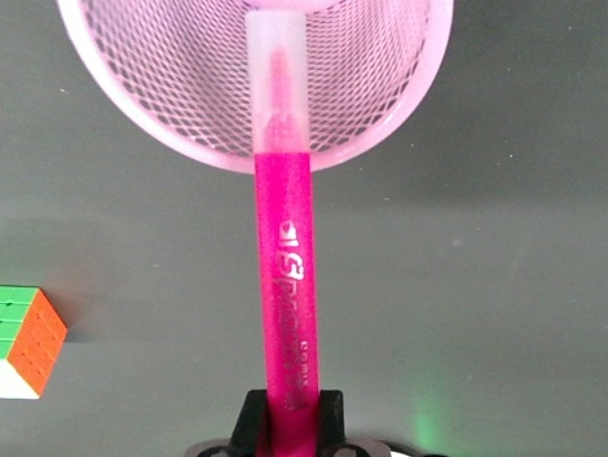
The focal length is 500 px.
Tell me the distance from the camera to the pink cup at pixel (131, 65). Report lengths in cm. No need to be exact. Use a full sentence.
In camera coordinates, the pink cup at pixel (131, 65) has a depth of 14 centimetres.
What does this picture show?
A gripper holds a bright pink marker with its capped end over a pink mesh container on a dark grey surface, with a colorful puzzle cube at the left edge.
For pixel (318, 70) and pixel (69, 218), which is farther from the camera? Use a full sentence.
From the camera's viewpoint, the farther of pixel (318, 70) and pixel (69, 218) is pixel (69, 218).
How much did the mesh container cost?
I can't tell its price from the photo.
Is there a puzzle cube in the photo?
Yes, part of a puzzle cube is visible at the left edge.
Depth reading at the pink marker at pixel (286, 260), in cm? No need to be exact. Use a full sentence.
The pink marker at pixel (286, 260) sits 13 centimetres from the camera.
